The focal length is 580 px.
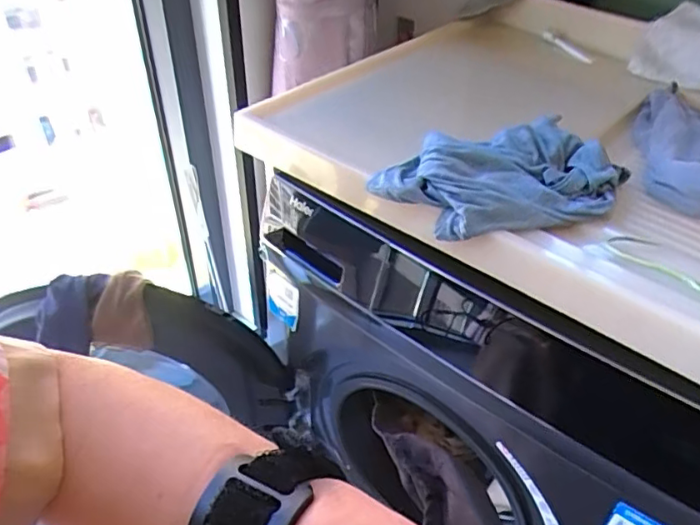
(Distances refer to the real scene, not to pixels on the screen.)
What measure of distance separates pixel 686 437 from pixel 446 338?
0.366m

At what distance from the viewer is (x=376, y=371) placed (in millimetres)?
714

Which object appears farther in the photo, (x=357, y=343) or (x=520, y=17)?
(x=520, y=17)

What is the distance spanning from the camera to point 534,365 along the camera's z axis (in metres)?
0.805

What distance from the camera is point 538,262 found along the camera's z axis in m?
0.509

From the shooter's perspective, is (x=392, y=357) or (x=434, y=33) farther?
(x=434, y=33)

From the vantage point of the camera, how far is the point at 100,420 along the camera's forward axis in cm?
22.5

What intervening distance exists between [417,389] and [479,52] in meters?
0.484

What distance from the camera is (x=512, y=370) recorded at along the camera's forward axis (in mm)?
833

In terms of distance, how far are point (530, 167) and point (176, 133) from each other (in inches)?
28.35

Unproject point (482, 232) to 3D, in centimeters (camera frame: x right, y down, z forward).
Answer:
(11.7, -2.6, 51.1)

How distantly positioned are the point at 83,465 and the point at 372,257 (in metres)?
0.582

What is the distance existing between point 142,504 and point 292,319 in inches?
20.88

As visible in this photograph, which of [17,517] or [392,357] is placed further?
[392,357]

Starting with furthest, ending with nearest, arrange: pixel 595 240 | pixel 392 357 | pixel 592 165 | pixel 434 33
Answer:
pixel 434 33 > pixel 392 357 > pixel 592 165 > pixel 595 240

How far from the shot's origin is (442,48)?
30.76 inches

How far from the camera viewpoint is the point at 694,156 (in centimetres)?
62.0

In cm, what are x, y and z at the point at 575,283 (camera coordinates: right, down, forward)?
(19.5, 1.8, 50.1)

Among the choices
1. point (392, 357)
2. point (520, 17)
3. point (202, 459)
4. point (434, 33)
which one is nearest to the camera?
point (202, 459)

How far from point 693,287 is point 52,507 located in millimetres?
476

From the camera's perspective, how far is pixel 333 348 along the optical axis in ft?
2.397

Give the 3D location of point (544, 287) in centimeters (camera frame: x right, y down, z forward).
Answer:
(17.0, 2.2, 50.9)

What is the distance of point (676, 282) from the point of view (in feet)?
1.579
